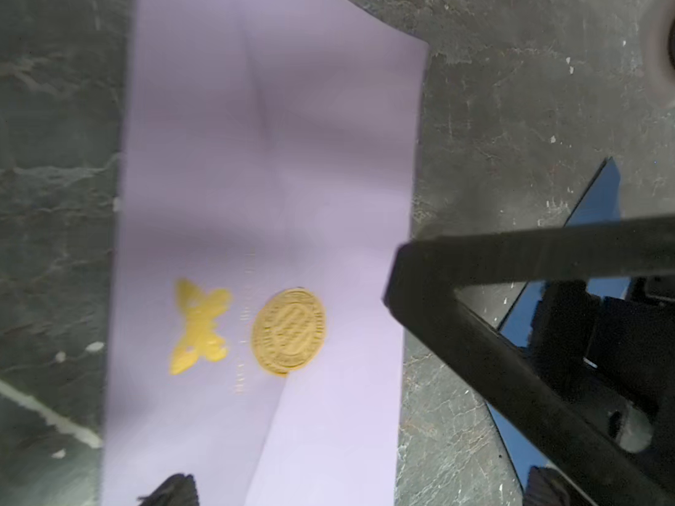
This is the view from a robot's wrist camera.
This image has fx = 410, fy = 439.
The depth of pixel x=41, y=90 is 10 centimetres.
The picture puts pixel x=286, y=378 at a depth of 14 centimetres.
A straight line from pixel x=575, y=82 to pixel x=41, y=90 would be 30 centimetres long.
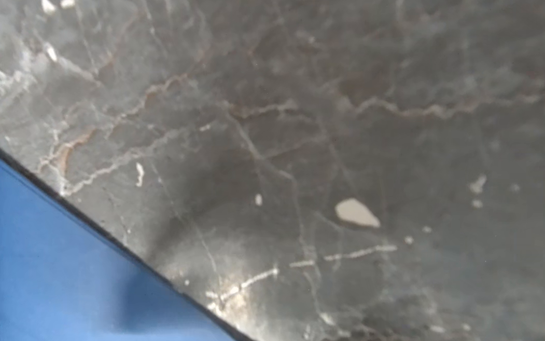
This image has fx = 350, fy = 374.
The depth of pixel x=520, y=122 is 7 centimetres.
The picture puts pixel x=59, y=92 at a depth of 8 centimetres.
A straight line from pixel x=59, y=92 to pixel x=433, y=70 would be 8 centimetres long.
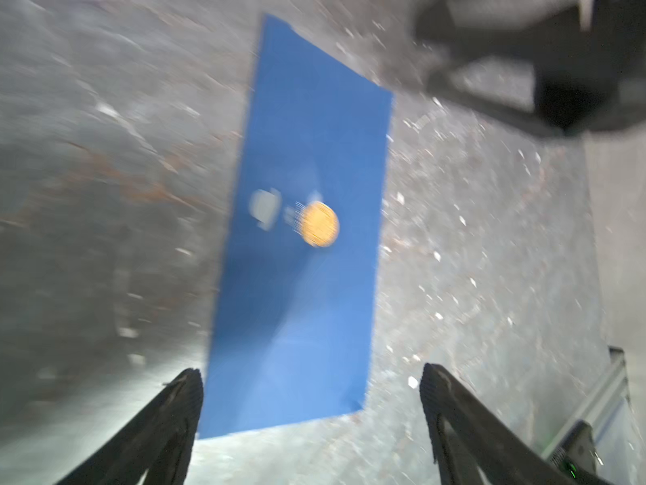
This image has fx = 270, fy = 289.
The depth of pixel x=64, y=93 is 11 centimetres.
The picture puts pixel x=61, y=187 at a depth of 11 centimetres.
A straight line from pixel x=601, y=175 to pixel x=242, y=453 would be 66 centimetres long.
